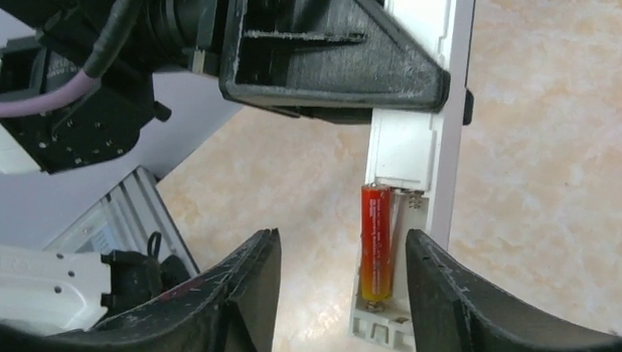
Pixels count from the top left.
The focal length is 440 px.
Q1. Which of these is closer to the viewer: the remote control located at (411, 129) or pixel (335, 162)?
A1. remote control located at (411, 129)

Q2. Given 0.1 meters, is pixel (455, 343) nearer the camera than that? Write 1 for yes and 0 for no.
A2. 1

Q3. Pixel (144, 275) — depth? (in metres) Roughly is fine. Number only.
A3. 0.48

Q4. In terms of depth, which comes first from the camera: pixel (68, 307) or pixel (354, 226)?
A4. pixel (68, 307)

